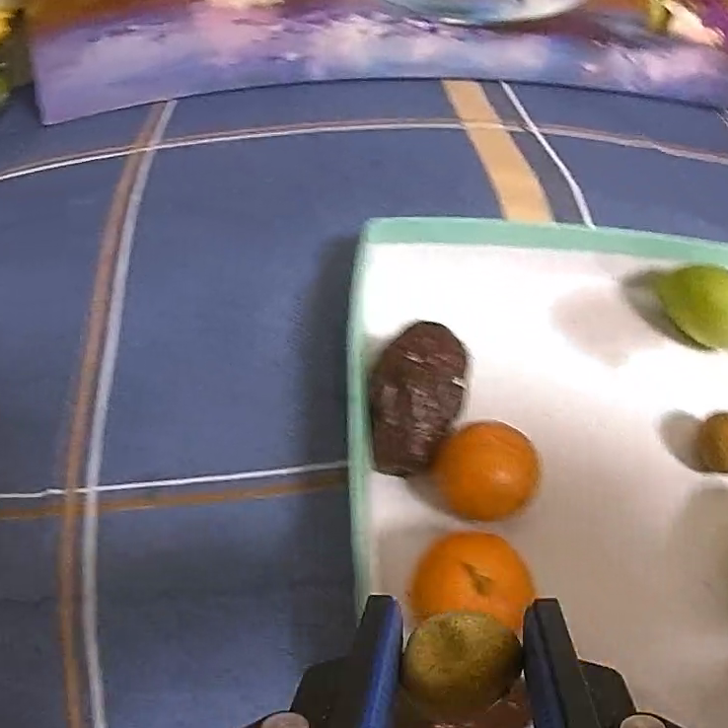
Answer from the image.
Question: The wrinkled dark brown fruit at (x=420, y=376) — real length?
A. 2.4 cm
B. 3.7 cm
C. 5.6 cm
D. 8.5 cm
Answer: C

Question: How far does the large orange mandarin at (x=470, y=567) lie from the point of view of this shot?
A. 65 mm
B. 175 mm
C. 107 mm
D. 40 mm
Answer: B

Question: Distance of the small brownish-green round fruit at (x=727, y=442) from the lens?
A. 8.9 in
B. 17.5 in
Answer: A

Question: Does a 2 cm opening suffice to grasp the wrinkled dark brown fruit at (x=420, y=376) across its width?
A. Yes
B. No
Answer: B

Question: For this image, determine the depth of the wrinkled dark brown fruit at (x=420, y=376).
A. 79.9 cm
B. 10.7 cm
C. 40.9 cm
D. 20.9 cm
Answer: D

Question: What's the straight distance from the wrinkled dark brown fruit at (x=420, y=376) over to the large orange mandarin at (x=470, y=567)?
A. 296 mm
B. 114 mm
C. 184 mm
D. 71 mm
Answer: D

